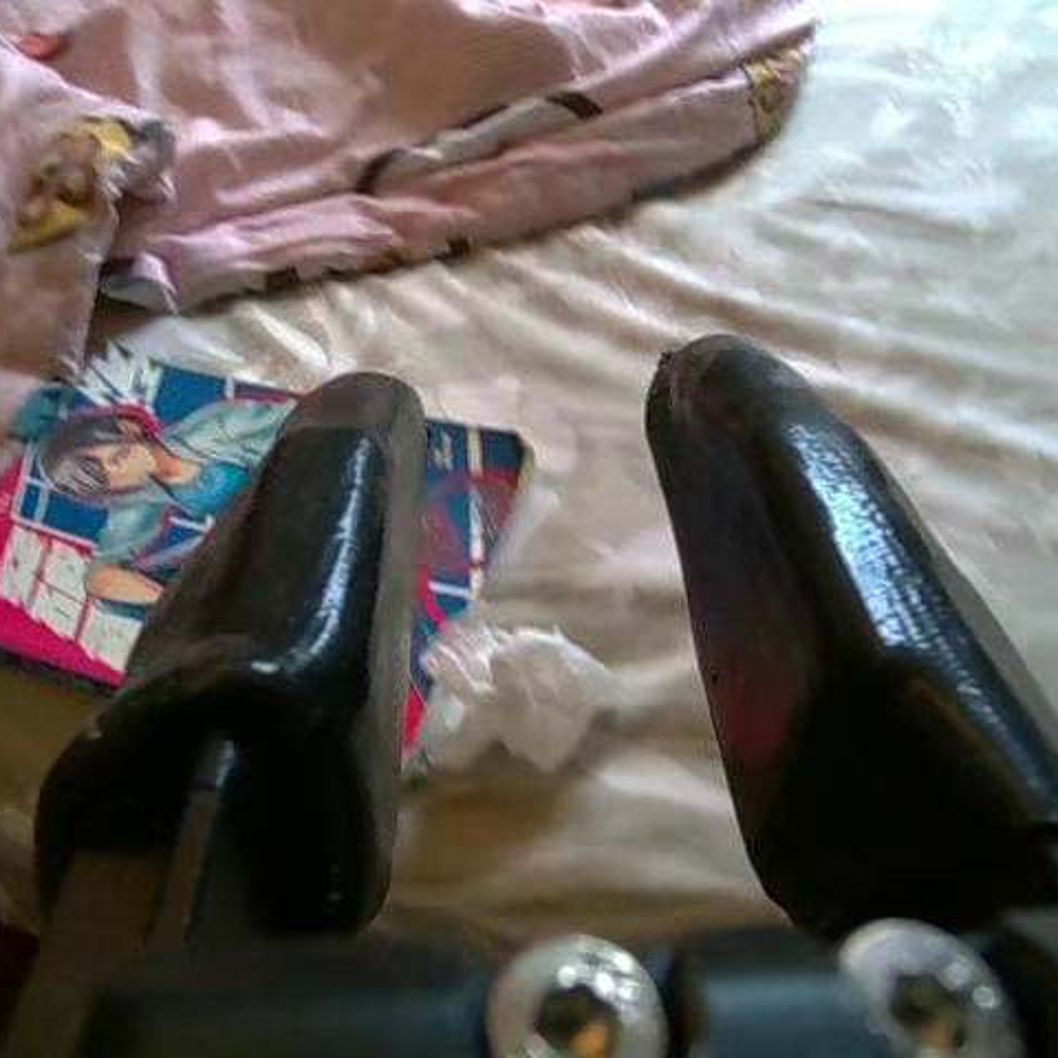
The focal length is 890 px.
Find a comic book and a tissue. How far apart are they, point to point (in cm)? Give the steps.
Comic book: pixel (162, 516), depth ~ 35.7 cm
Tissue: pixel (510, 688), depth ~ 29.6 cm
Gap in the image plane ~ 15.3 cm
Depth gap = 35.7 - 29.6 = 6.1 cm
Distance = sqrt(gap in the image plane**2 + depth gap**2) = sqrt(15.3**2 + 6.1**2) = 16.5 cm
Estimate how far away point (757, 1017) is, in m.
0.050
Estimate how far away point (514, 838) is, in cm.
29.1
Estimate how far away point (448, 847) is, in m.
0.293
